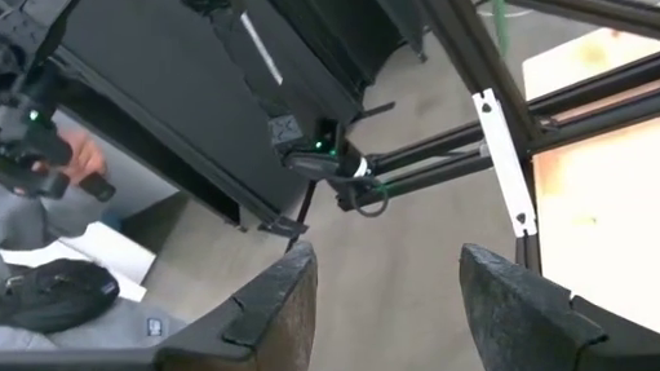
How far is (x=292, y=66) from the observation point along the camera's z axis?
7.643 ft

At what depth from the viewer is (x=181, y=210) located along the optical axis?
140.47 inches

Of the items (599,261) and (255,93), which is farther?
(255,93)

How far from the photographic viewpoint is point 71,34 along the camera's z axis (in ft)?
5.657

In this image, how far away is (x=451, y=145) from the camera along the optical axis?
0.545m

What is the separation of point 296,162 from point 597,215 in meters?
0.351

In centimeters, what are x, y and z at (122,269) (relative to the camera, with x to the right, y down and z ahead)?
(-147.3, 59.8, 304.3)

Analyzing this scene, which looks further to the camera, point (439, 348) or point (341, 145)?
point (439, 348)

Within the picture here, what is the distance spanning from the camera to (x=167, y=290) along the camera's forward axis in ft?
9.152

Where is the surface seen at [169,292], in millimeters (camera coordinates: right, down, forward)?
(-1024, 689, 2734)

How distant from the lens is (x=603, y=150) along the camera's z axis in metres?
0.408

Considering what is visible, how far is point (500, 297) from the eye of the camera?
0.260ft

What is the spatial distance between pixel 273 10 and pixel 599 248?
2198 millimetres

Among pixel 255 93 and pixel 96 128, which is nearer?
pixel 255 93

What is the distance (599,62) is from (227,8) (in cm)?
43.9

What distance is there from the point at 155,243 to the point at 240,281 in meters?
1.536

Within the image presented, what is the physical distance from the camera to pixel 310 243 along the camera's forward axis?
6.799ft

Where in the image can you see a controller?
(30, 148)
